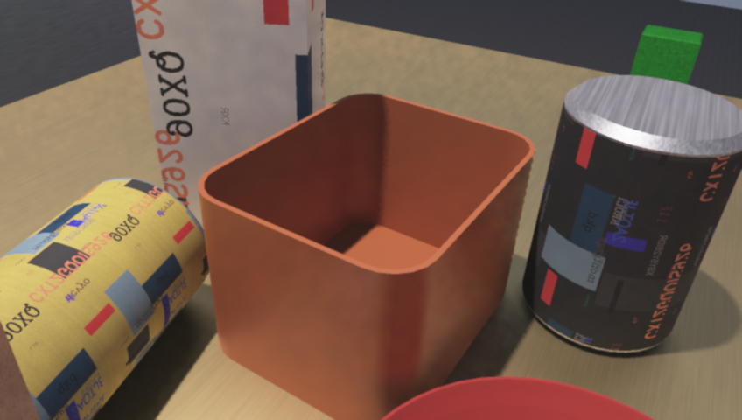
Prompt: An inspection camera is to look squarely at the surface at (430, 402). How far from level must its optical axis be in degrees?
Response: roughly 34°

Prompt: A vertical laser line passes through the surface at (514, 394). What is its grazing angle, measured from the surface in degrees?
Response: roughly 35°

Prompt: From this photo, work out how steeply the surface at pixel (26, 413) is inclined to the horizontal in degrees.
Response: roughly 90°

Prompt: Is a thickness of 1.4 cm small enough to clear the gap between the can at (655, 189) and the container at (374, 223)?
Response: no

